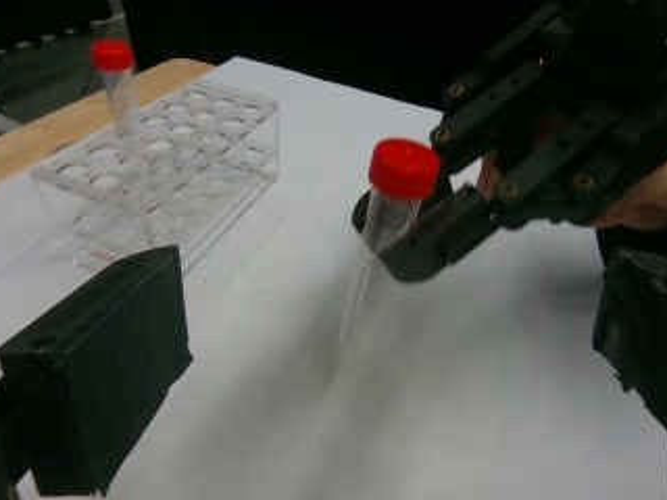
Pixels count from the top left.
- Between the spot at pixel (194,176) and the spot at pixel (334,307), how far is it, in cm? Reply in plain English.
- The straight-line distance between the spot at pixel (334,307) and the spot at pixel (194,176) is 12.1 cm.
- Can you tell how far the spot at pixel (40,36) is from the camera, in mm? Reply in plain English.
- The depth of the spot at pixel (40,36) is 2070 mm.
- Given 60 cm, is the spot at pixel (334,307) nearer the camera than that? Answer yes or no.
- Yes
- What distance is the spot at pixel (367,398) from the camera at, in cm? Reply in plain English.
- From the viewpoint of this photo, the spot at pixel (367,398) is 25.2 cm away.
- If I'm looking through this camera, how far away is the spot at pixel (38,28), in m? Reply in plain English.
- Along the camera's viewing axis, the spot at pixel (38,28) is 2.052 m out.
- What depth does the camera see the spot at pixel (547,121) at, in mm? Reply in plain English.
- Along the camera's viewing axis, the spot at pixel (547,121) is 189 mm out.
